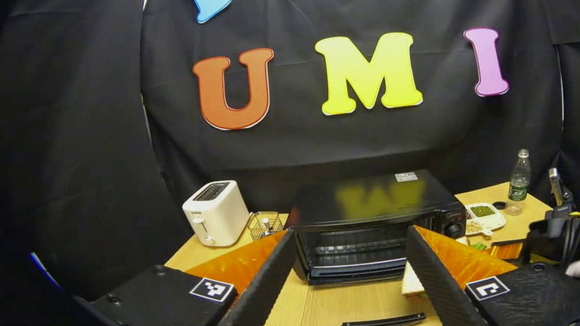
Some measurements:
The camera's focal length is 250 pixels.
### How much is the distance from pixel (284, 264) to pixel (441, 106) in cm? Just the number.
76.2

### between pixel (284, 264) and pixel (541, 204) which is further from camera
pixel (541, 204)

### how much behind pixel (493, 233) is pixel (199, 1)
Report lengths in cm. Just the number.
30.6

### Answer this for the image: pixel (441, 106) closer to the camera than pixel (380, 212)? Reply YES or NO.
NO

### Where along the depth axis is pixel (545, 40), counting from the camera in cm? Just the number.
42.9

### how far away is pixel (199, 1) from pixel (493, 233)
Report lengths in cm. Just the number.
133.5

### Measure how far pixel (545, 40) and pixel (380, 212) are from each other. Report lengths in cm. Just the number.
108.6

